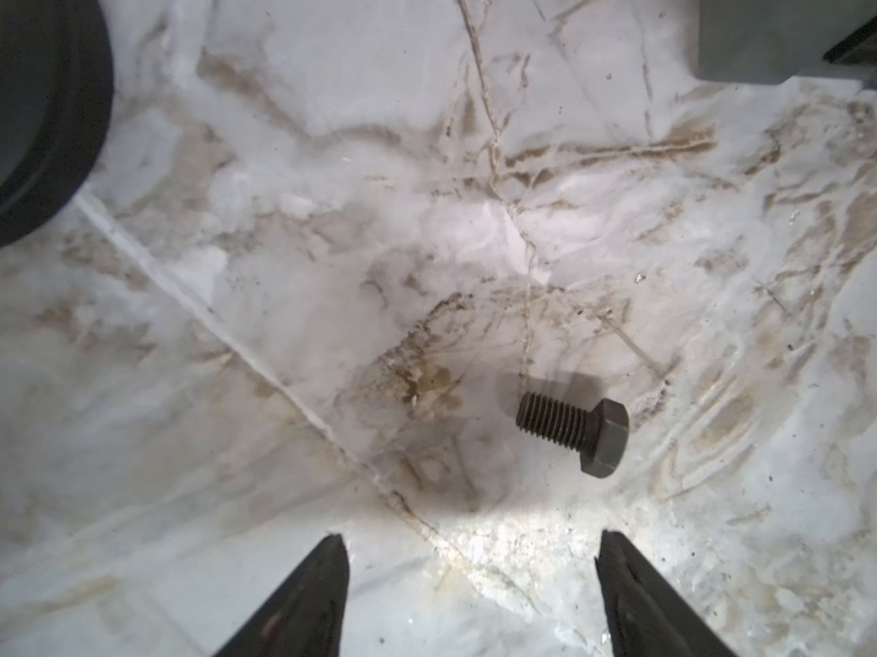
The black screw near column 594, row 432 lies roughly 5.2 cm from the fingertips.
